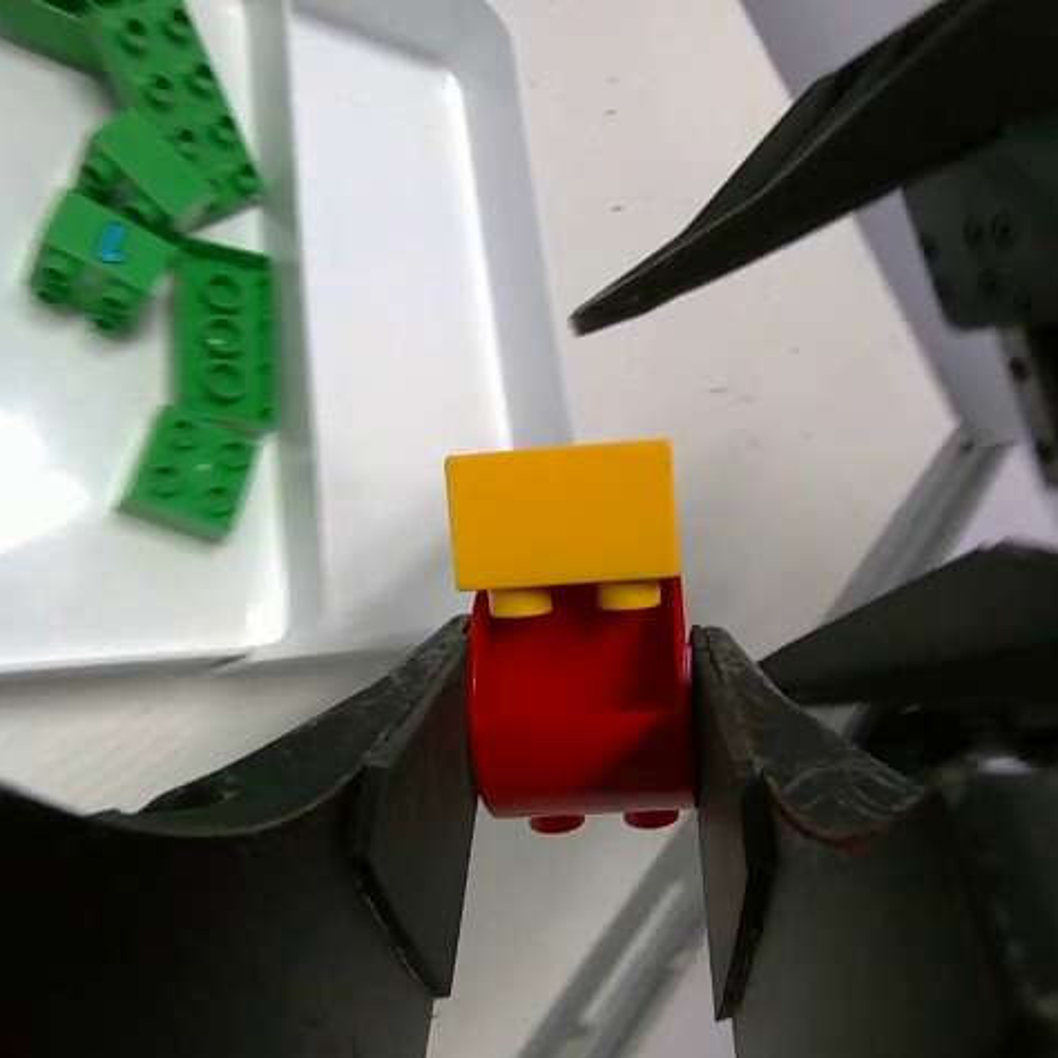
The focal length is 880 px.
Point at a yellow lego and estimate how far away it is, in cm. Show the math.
Position in the image: (572, 514)
Opposite edges: (451, 539), (675, 522)
Size in the image = √((675 - 451)² + (539 - 522)²) = 225 px
True size ≈ 3.2 cm
Distance = focal length · true size / size in the image = 880 · 3.2 / 225 = 12.5 cm
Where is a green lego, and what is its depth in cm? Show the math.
Position in the image: (195, 469)
Opposite edges: (171, 527), (215, 425)
Size in the image = √((215 - 171)² + (527 - 425)²) = 111 px
True size ≈ 3.5 cm
Distance = focal length · true size / size in the image = 880 · 3.5 / 111 = 27.7 cm
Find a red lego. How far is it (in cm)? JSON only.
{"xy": [581, 726], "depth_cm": 12.8}
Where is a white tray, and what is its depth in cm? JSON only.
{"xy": [378, 110], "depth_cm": 37.0}
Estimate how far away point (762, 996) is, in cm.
7.3
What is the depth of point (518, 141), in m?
0.371
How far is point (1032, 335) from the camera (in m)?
0.181
